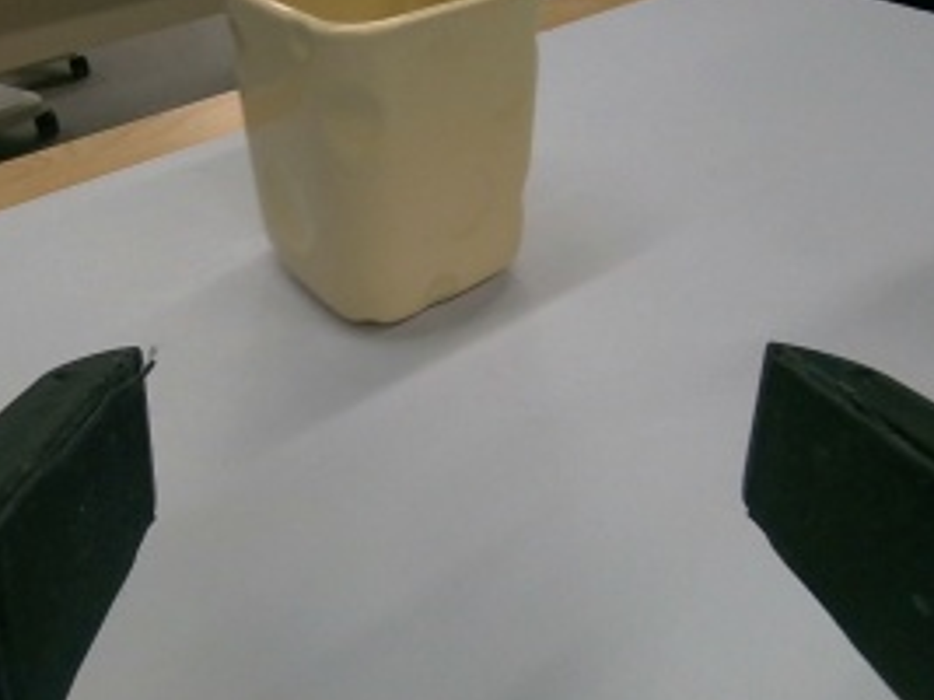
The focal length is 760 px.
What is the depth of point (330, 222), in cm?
24.4
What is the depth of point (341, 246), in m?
0.248
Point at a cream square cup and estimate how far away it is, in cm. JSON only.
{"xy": [425, 176], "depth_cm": 23.4}
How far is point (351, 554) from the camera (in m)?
0.206
